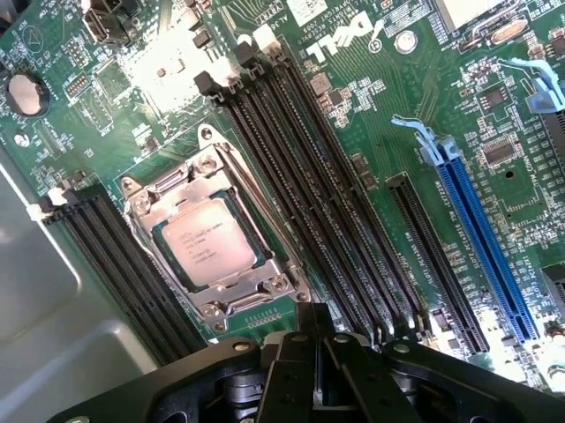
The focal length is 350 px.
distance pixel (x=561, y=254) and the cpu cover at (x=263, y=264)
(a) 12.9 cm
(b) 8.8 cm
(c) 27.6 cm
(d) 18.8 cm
a
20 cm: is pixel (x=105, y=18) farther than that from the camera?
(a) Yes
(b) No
b
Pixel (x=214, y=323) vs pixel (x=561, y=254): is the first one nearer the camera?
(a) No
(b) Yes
a
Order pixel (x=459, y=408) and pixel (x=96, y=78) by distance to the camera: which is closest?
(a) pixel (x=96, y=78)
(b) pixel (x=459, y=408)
b
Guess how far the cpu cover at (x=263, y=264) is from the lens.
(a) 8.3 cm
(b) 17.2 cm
b
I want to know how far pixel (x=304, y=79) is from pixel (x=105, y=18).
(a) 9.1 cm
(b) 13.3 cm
a
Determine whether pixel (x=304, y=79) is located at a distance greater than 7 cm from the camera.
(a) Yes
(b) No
a
